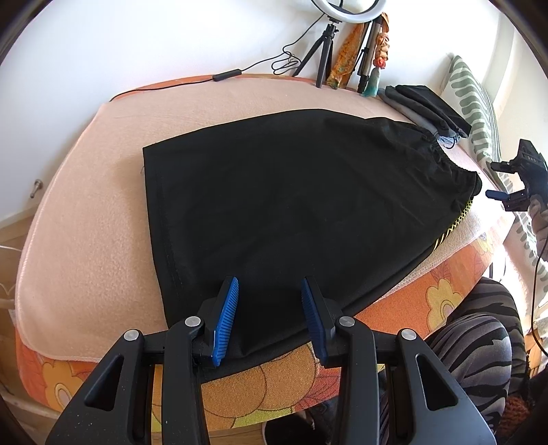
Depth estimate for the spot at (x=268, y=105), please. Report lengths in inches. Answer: 12.5
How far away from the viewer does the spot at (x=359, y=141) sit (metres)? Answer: 0.249
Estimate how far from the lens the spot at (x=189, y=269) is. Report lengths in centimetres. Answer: 12.8
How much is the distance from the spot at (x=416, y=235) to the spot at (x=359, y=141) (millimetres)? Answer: 149
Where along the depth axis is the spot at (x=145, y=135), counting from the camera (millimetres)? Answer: 231
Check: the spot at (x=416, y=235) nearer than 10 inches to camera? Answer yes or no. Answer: yes
